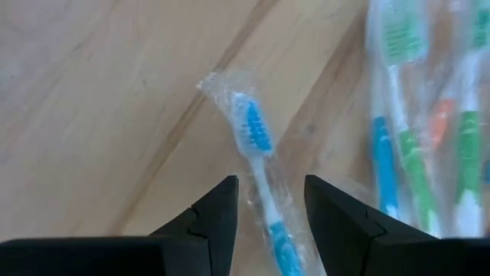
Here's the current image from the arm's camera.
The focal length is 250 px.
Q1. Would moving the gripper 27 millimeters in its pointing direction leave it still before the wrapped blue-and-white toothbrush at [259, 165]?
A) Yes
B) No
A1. B) No

